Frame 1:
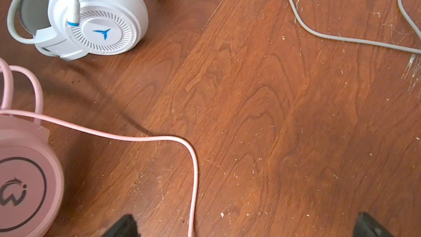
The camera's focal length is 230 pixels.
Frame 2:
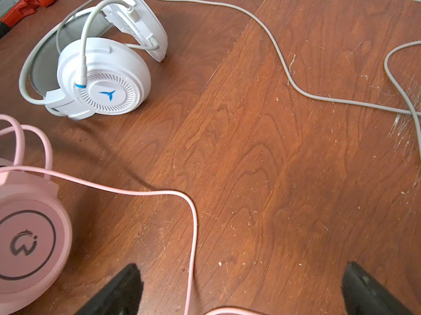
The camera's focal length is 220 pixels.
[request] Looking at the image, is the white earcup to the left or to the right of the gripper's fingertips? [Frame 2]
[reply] left
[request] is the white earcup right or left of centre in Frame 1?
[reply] left
